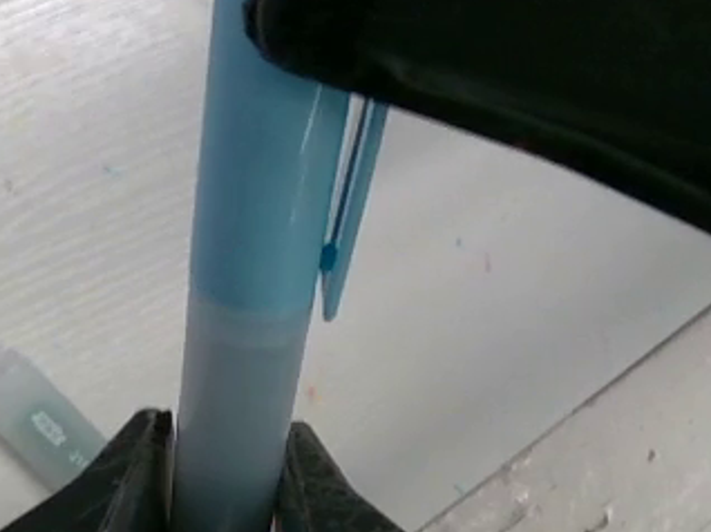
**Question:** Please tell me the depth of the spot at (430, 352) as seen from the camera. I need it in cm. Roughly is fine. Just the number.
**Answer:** 37

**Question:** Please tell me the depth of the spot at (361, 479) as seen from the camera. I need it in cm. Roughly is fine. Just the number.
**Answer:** 34

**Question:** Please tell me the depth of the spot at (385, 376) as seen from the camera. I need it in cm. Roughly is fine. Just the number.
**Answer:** 36

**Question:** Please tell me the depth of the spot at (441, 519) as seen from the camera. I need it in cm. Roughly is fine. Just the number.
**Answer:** 36

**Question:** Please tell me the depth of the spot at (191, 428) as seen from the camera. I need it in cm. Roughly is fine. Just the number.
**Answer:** 10

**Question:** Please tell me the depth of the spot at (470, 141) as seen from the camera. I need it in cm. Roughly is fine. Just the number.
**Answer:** 40

